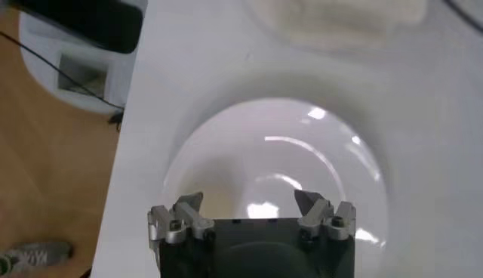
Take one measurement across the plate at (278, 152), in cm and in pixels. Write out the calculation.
Real size ~ 28.9 cm
Edge pixels: (189, 138), (385, 205)
Apparent size = sqrt((385 - 189)**2 + (205 - 138)**2) = 207 px
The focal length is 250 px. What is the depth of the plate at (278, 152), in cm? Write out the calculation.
Depth = focal length * real size / apparent size = 250 * 28.9 / 207 = 34.9 cm
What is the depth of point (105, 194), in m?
1.110
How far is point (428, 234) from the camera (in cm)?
37.0
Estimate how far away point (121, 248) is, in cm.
35.8
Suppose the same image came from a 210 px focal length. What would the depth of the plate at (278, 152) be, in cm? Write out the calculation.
Depth = focal length * real size / apparent size = 210 * 28.9 / 207 = 29.3 cm
